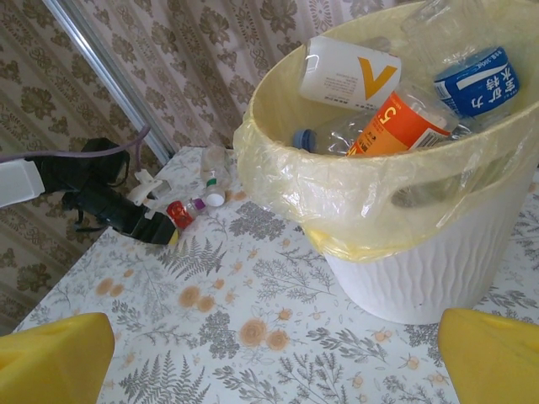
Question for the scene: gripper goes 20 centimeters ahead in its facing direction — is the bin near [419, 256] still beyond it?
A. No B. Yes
A. No
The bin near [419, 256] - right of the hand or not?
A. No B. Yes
B. Yes
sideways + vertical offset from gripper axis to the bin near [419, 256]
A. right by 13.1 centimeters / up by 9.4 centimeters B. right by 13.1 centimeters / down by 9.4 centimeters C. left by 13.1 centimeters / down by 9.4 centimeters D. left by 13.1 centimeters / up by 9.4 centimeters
B. right by 13.1 centimeters / down by 9.4 centimeters
